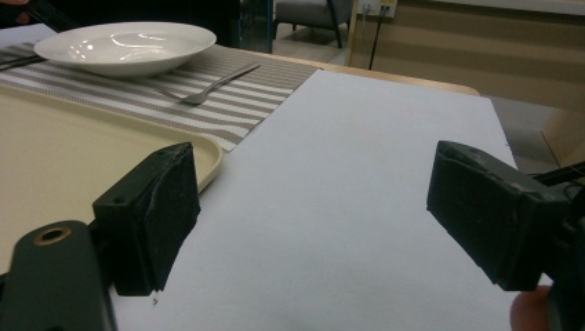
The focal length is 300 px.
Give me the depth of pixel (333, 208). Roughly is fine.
The distance from the camera to pixel (333, 208) comes out to 20 cm.
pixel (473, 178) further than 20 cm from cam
No.
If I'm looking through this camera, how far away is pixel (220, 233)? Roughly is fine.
Looking through the camera, pixel (220, 233) is about 18 cm away.
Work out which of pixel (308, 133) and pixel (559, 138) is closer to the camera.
Comparing pixel (308, 133) with pixel (559, 138), the nearer to the camera is pixel (308, 133).
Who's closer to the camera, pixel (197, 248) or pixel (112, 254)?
In the comparison between pixel (197, 248) and pixel (112, 254), the closer to the camera is pixel (112, 254).
